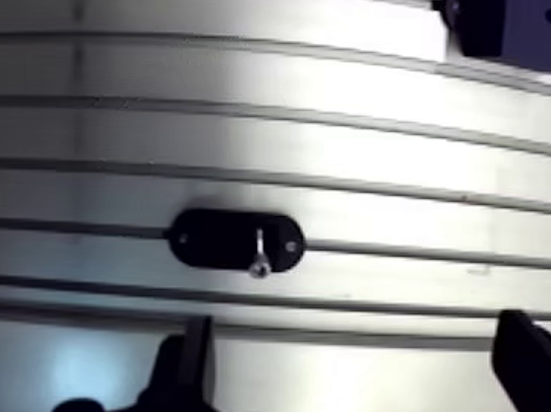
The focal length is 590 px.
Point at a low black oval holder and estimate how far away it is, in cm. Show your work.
Location: (215, 239)
Edges: (163, 236), (306, 246)
Apparent size = sqrt((306 - 163)^2 + (246 - 236)^2) = 143 px
Real size ≈ 11.0 cm
Distance from the camera = focal length * real size / apparent size = 590 * 11.0 / 143 = 45.4 cm
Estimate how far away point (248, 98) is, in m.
0.421
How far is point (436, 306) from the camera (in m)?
0.485
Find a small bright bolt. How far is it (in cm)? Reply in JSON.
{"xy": [259, 254], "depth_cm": 41.5}
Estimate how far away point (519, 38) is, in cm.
34.4
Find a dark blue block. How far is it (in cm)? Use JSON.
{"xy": [496, 25], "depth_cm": 35.1}
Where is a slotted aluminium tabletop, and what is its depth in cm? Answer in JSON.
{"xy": [54, 136], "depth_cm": 42.5}
